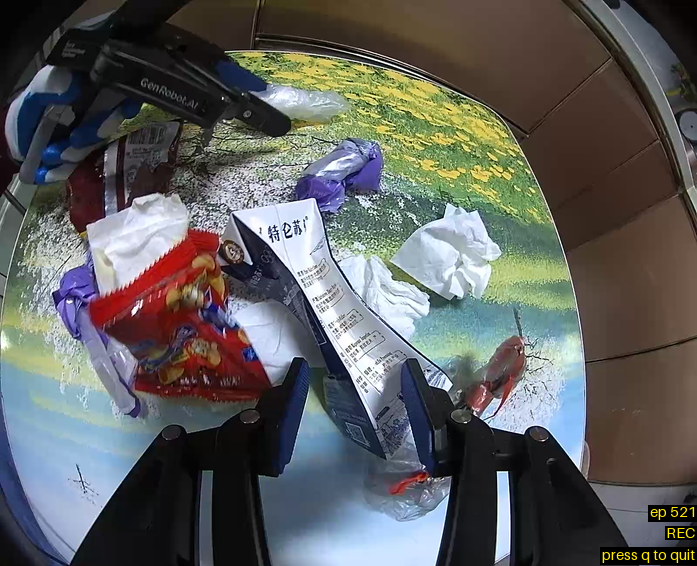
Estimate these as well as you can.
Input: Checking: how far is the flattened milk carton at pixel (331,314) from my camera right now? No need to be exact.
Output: 11 cm
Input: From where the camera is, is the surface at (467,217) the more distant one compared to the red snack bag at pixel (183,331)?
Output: Yep
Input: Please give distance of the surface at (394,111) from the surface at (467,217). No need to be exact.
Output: 17 cm
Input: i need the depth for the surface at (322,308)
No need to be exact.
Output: 11 cm
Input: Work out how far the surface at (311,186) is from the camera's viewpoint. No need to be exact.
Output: 15 cm
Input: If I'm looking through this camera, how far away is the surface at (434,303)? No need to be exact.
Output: 18 cm
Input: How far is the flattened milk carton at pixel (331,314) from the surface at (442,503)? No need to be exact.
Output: 16 cm
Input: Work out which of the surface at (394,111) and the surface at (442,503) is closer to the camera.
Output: The surface at (442,503)
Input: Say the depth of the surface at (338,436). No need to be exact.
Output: 14 cm
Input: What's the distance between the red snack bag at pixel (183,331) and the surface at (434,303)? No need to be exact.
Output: 15 cm
